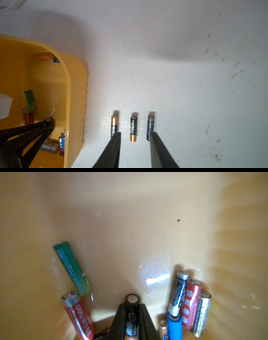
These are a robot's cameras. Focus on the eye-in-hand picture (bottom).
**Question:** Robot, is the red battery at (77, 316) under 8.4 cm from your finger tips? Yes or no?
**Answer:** Yes

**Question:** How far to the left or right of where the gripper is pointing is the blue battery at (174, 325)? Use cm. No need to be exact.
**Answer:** Right 4 cm

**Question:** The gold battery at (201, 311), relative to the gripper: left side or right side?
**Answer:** Right

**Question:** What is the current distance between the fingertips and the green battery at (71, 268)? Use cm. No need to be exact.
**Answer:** 7 cm

